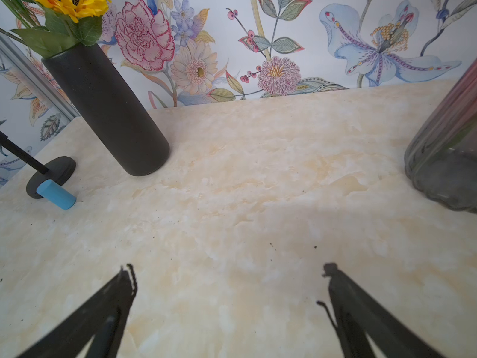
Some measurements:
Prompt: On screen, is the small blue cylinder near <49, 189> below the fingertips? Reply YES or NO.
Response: NO

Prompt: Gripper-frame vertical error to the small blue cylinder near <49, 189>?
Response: 10.7 cm down

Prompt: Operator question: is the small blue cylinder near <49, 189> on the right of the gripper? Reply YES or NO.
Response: NO

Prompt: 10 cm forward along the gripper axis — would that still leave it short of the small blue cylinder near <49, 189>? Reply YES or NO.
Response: YES

